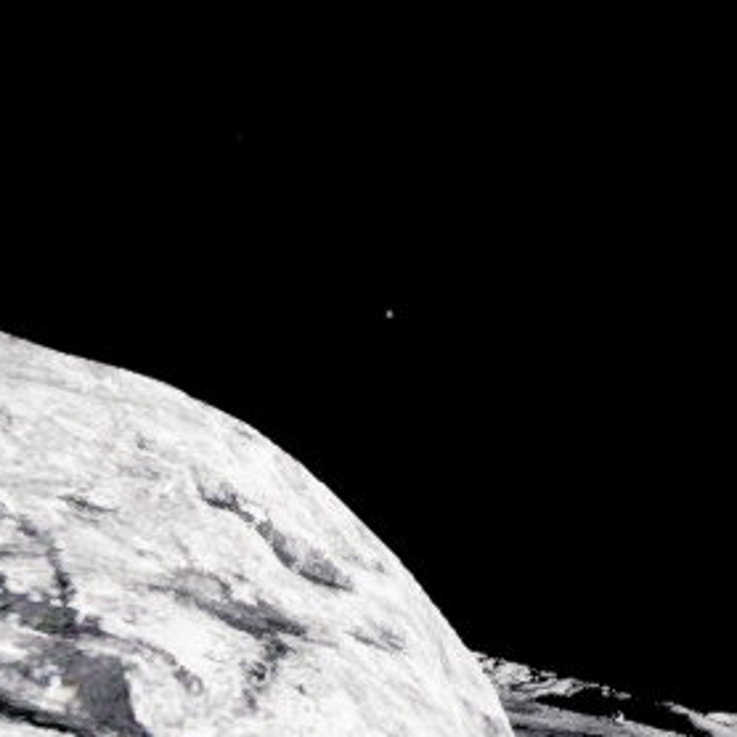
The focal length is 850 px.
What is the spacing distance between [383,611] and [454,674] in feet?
4.13

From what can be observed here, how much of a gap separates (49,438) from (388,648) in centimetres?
252

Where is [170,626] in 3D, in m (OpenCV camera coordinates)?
(-0.95, 1.27, 3.94)

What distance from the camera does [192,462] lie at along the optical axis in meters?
5.76

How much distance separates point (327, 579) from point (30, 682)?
2.93 metres

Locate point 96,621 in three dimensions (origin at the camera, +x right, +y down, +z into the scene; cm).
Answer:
(-123, 117, 371)

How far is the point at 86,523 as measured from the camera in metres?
4.51

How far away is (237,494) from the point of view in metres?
5.80

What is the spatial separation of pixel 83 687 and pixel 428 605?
4.64 meters

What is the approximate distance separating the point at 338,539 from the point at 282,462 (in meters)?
0.80

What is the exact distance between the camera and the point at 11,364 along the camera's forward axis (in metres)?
5.72

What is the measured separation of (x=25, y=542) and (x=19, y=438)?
97 cm

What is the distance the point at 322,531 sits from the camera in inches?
257

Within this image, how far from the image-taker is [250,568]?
5116mm

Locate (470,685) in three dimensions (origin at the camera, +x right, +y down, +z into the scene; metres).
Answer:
(0.88, 2.75, 6.94)

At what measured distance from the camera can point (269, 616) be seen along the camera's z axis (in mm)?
4788

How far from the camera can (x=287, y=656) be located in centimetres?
432

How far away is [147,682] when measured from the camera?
355 cm
